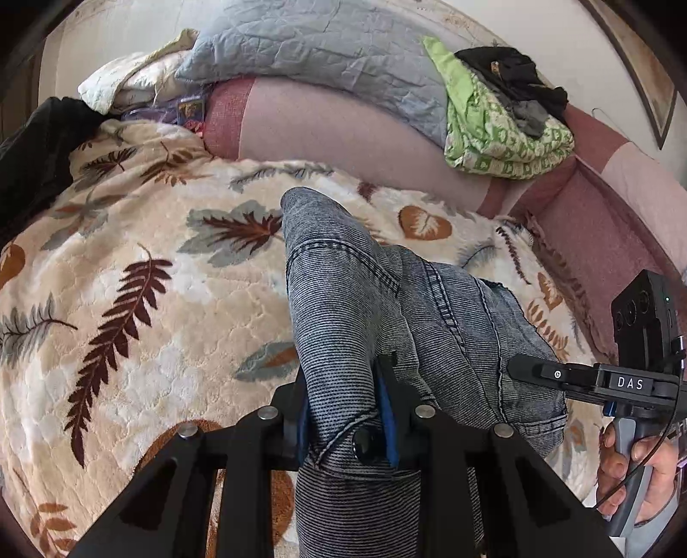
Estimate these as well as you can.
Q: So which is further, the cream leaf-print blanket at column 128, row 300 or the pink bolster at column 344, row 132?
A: pink bolster
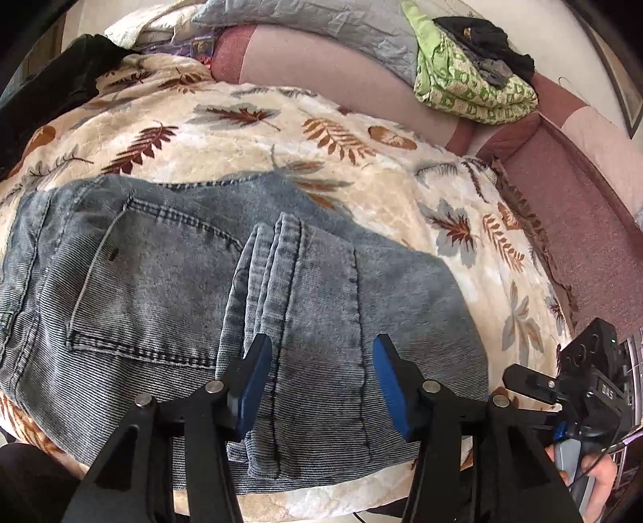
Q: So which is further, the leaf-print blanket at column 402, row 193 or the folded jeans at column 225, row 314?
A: leaf-print blanket
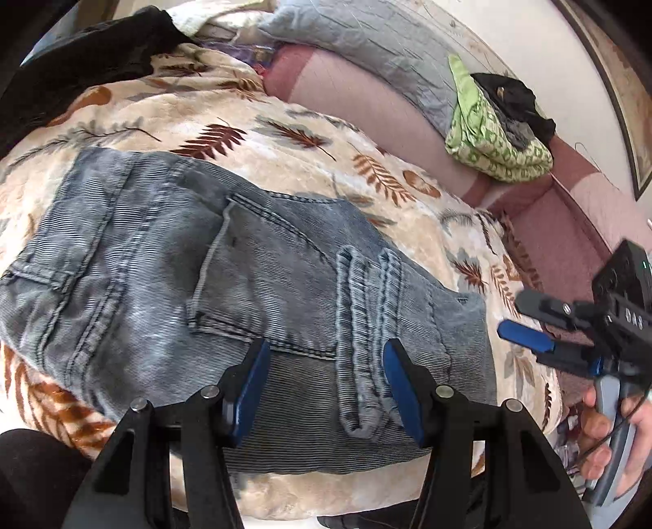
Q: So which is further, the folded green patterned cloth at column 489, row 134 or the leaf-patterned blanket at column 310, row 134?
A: folded green patterned cloth
